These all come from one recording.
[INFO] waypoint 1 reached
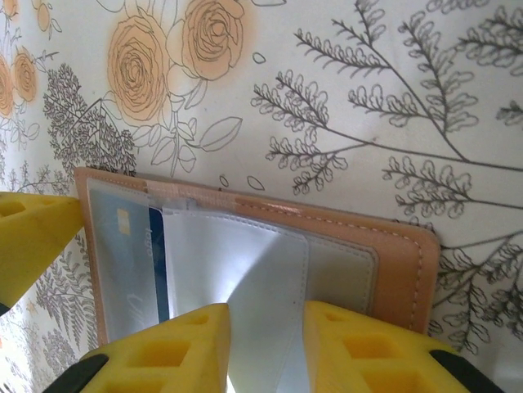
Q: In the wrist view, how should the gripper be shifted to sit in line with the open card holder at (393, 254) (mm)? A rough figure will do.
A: Slide 31 mm to the right and 25 mm up.
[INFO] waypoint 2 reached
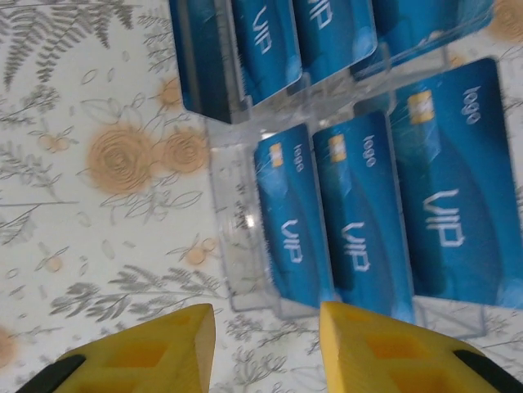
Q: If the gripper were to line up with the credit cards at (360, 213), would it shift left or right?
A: The credit cards at (360, 213)? right.
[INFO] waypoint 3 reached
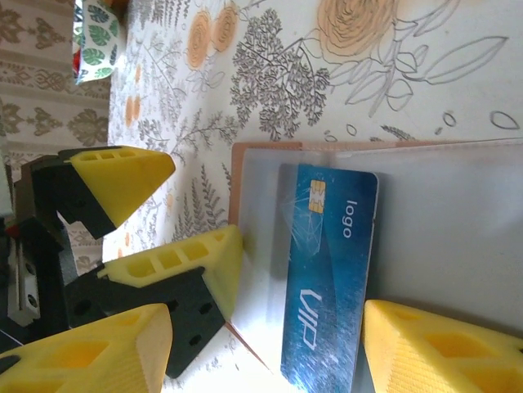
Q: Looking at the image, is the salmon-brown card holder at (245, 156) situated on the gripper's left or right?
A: I'd say left.
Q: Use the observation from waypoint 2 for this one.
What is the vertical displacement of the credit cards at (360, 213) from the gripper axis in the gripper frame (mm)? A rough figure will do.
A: Nudge it 7 mm up.
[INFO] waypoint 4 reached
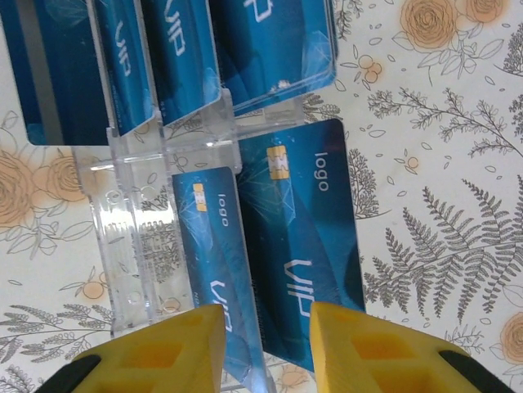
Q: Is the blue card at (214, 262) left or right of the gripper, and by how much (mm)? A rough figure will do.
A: It comes to 20 mm to the left.
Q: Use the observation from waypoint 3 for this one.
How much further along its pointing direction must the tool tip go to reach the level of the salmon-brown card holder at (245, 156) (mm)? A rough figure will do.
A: 99 mm or so.
